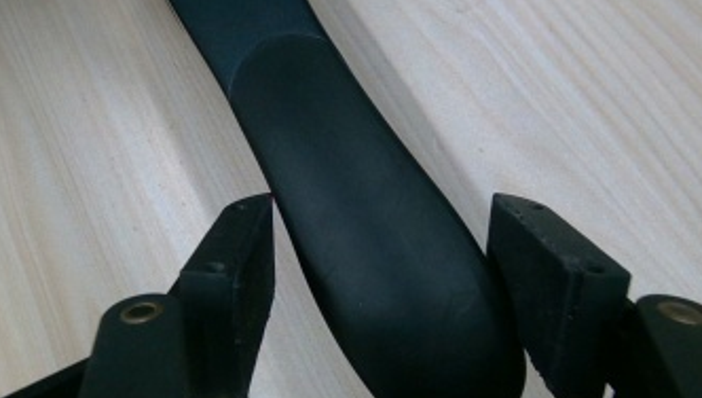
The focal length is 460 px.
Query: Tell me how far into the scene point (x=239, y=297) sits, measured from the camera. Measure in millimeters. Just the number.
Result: 74
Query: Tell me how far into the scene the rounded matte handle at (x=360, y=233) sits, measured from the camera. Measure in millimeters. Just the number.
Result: 92
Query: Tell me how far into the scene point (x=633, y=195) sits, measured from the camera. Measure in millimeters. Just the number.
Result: 183
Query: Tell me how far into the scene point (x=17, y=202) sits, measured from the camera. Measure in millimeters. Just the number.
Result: 205
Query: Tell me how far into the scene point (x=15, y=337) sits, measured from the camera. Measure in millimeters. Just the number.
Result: 192
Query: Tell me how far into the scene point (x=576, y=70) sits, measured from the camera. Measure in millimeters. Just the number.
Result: 196
